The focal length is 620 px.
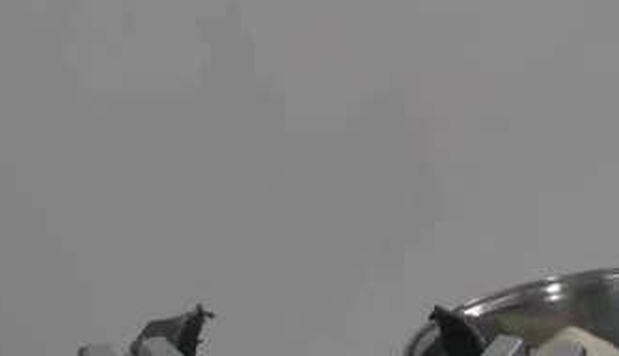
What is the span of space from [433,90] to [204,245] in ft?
0.98

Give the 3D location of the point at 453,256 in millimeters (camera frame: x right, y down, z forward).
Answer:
(159, 86, 684)

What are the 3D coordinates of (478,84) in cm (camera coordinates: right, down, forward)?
(18.1, -10.0, 66.6)

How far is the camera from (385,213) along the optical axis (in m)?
0.67

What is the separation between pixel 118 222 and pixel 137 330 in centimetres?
12.1

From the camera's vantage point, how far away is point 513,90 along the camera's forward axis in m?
0.67

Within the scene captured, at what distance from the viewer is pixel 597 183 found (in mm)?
687

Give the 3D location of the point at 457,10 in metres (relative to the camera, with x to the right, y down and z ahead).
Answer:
(0.157, -0.178, 0.656)

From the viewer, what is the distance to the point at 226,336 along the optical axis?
2.210ft

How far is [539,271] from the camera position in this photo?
0.69m

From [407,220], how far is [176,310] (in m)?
0.27

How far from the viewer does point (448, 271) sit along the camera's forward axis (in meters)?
0.69

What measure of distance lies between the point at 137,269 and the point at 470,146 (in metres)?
0.39

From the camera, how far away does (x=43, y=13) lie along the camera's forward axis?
0.62m

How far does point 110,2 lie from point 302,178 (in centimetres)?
27.1

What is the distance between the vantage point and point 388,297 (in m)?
0.68

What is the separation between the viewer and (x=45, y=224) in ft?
2.12

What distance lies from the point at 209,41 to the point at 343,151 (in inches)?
7.22
